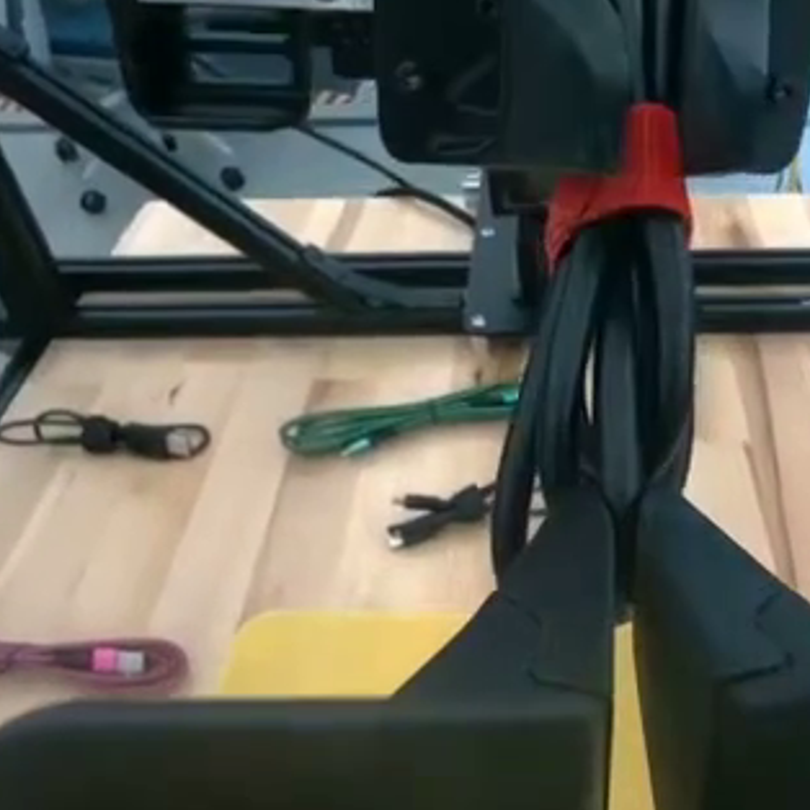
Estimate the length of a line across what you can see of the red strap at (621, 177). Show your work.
Physical span ≈ 1.9 cm
Edges: (552, 195), (680, 163)
Apparent span = √((680 − 552)² + (195 − 163)²) = 132 px
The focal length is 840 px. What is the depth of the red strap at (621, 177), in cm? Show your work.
Depth = focal length × physical span ÷ apparent span = 840 × 1.9 ÷ 132 = 12.1 cm
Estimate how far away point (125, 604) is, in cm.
43.0
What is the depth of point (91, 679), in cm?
39.2
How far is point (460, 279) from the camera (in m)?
0.61
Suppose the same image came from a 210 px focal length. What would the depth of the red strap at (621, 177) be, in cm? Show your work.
Depth = focal length × physical span ÷ apparent span = 210 × 1.9 ÷ 132 = 3.0 cm
